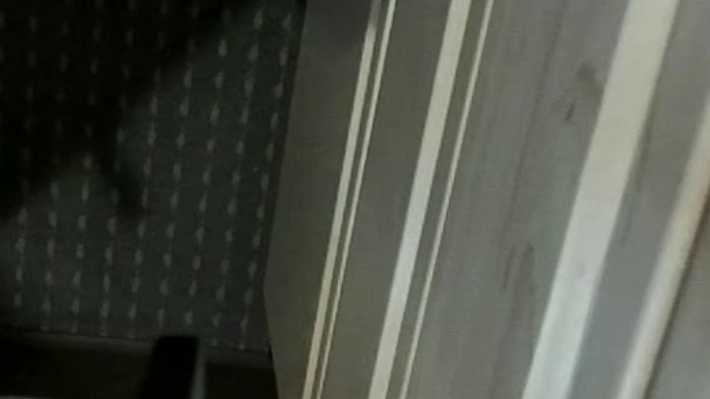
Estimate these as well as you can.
Does the spot at x=527, y=71 or the spot at x=54, y=175 sit farther from the camera?

the spot at x=54, y=175

Does the spot at x=586, y=51 or the spot at x=7, y=392 sit farther from the camera?

the spot at x=7, y=392

What's the straight distance from the spot at x=60, y=362 over to the spot at x=527, y=71?

70.3 centimeters

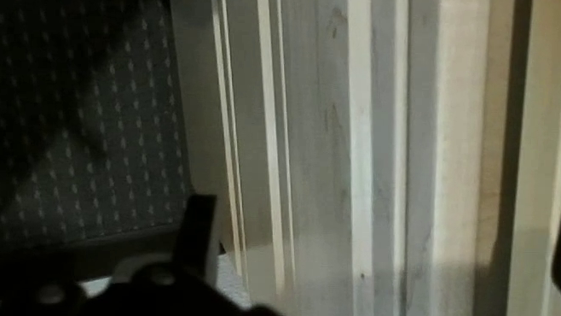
Does the spot at x=81, y=146 or the spot at x=401, y=221 sit farther from the camera?

the spot at x=81, y=146

Does the spot at x=389, y=277 or the spot at x=143, y=6 sit farther from the camera?

the spot at x=143, y=6

What's the straight distance from the spot at x=389, y=277 over to the spot at x=401, y=221?

3.1 centimeters

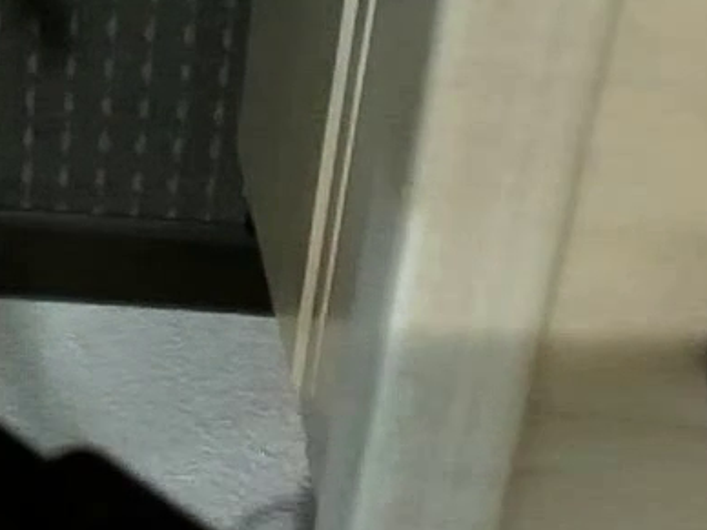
Does the spot at x=55, y=88 or the spot at x=560, y=498 sit farther from the camera?

the spot at x=55, y=88

What's the straight distance from the spot at x=547, y=190 over to the spot at x=152, y=265?

75.8 centimeters

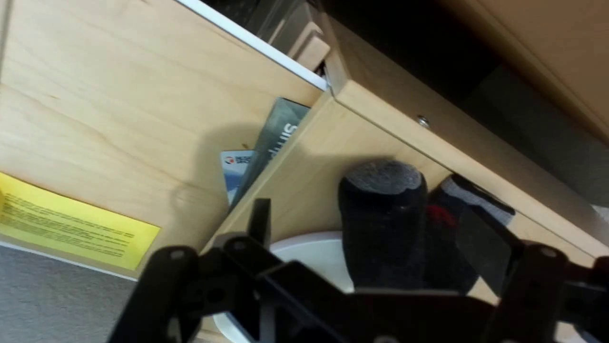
Does the spot at x=130, y=248 or the spot at x=459, y=206 sit farther from the camera?

the spot at x=130, y=248

What's the straight distance from the spot at x=130, y=248 over to the spot at x=198, y=175?

14.2 centimeters

